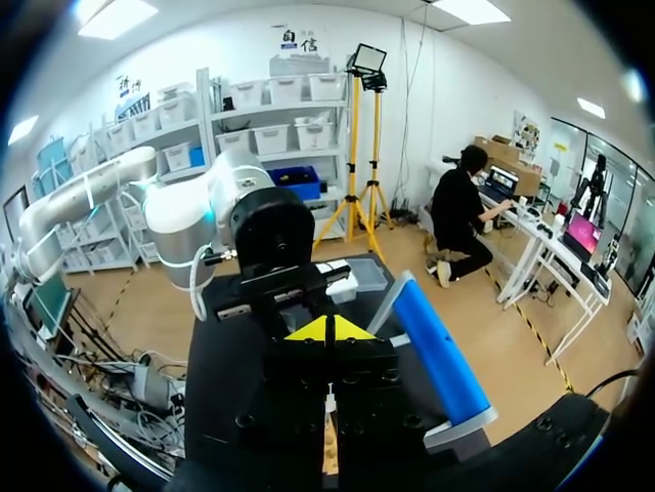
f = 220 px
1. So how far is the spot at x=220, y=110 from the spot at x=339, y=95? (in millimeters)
1084 mm
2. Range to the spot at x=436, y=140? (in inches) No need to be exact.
93 in
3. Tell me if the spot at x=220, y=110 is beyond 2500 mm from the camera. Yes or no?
No
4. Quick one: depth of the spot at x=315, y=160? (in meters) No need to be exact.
2.23 m
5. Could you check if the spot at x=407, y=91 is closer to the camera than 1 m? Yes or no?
No
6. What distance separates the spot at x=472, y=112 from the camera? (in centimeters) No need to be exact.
220 cm
